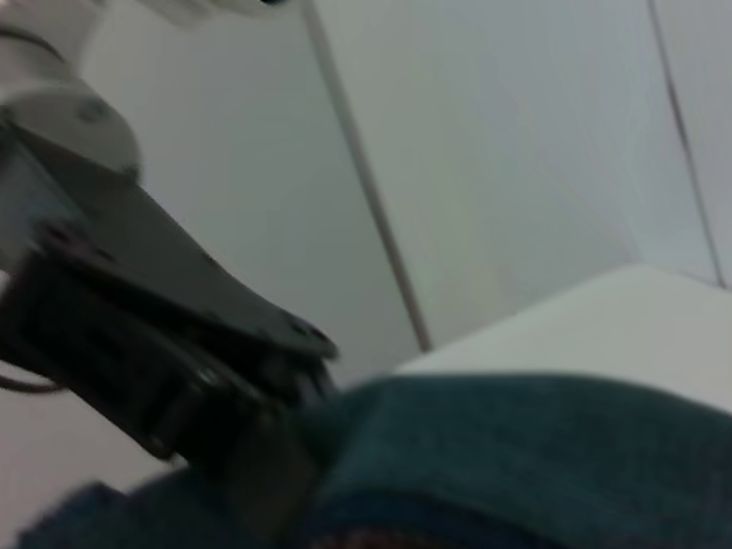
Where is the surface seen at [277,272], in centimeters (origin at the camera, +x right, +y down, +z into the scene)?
(-11.2, -0.3, 127.1)

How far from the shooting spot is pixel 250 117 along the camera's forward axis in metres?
1.21

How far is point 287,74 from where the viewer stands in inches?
47.42

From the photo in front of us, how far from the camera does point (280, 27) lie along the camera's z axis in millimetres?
1187

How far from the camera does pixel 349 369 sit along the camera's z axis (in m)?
1.32

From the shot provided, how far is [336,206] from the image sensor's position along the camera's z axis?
1262 mm

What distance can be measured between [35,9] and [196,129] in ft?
2.99

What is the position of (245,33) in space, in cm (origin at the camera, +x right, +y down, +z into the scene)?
(-14.2, -28.5, 118.1)

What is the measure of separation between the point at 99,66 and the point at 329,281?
0.38 m

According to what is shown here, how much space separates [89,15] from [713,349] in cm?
43.3

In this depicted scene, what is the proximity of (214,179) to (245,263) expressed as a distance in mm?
114

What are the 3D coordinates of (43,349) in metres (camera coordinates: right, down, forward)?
(-0.061, 0.014, 0.196)

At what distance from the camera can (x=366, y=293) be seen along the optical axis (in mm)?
1301

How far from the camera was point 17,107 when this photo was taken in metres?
0.27

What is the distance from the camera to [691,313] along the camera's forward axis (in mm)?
645

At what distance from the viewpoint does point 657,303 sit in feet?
2.21
